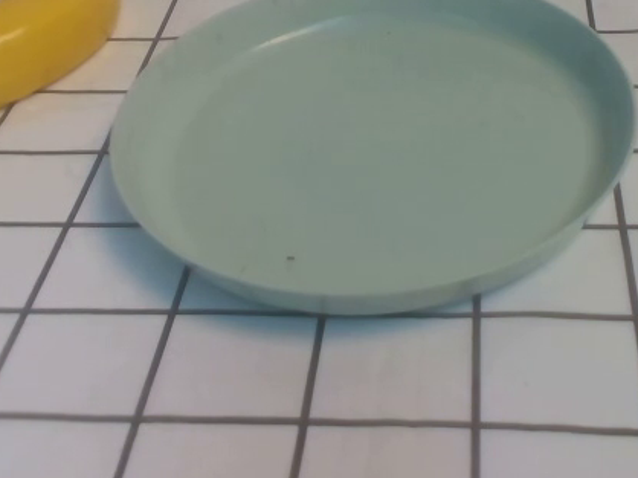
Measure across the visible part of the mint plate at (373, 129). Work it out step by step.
Actual size: about 19.6 cm
Edge pixels: (110, 158), (636, 129)
Apparent size = sqrt((636 - 110)^2 + (158 - 129)^2) = 527 px
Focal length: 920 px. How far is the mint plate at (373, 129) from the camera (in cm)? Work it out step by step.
Distance = focal length * actual size / apparent size = 920 * 19.6 / 527 = 34.2 cm
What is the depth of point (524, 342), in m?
0.295
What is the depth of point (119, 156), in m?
0.349
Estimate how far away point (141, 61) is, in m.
0.430
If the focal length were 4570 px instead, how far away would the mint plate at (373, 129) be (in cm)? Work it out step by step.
Distance = focal length * actual size / apparent size = 4570 * 19.6 / 527 = 170.0 cm
